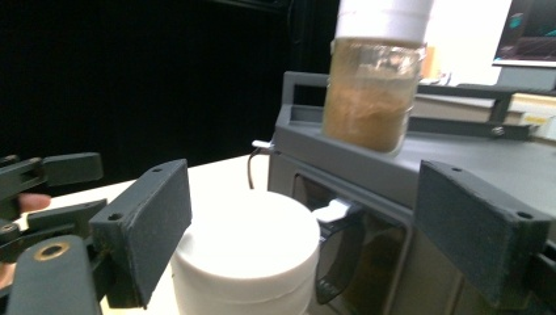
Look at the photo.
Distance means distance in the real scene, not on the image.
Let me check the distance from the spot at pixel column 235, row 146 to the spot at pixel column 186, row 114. roughly 0.34 m
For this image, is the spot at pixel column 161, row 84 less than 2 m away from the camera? yes
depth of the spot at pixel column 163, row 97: roughly 1.28 m
